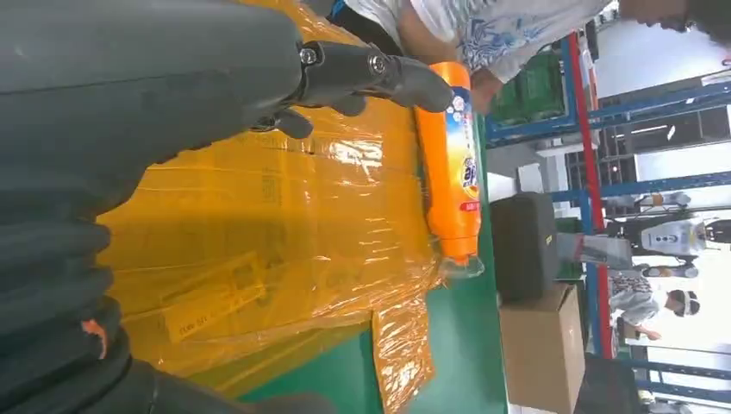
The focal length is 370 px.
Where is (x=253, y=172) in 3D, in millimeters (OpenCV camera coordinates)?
(-91, -29, 287)

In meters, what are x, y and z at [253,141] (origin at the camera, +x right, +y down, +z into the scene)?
(-0.092, -0.054, 0.289)

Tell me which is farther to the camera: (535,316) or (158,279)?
(535,316)

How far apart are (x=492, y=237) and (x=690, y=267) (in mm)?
2610

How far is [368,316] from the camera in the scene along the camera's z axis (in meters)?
0.400

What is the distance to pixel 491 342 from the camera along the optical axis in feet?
2.399

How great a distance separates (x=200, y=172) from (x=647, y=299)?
11.112 ft

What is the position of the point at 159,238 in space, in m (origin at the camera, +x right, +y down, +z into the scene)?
(-0.130, 0.018, 0.225)

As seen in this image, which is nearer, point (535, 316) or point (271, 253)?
point (271, 253)

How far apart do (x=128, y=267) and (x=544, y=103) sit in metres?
2.631

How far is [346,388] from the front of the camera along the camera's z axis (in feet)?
1.215

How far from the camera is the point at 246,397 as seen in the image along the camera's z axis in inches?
10.81

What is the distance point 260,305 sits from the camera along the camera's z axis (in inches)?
11.06

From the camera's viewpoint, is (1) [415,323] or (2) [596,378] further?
(2) [596,378]

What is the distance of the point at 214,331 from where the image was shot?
0.816ft

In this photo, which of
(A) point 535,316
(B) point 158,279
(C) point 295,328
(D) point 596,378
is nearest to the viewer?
(B) point 158,279

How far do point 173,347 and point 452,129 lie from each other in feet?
1.270

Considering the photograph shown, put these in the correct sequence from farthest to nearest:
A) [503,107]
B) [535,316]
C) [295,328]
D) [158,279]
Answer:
[503,107] > [535,316] > [295,328] > [158,279]

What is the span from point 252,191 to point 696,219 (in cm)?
315.1

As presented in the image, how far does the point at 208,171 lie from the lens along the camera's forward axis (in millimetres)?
255

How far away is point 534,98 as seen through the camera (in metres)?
2.425

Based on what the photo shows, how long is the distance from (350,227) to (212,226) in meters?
0.156

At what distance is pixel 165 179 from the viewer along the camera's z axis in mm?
230
